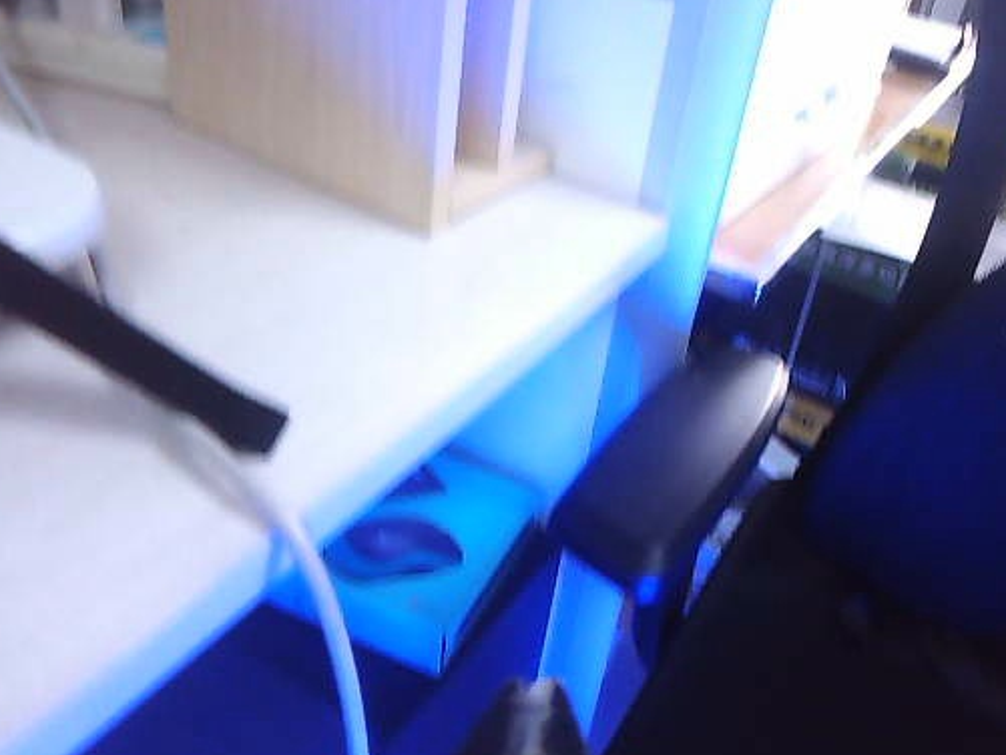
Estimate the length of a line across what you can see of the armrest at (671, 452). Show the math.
True size ≈ 7.7 cm
Edges: (626, 420), (730, 495)
Size in pixels = √((730 - 626)² + (495 - 420)²) = 128 px
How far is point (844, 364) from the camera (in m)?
1.273
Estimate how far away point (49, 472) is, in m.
0.320
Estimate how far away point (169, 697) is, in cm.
70.2
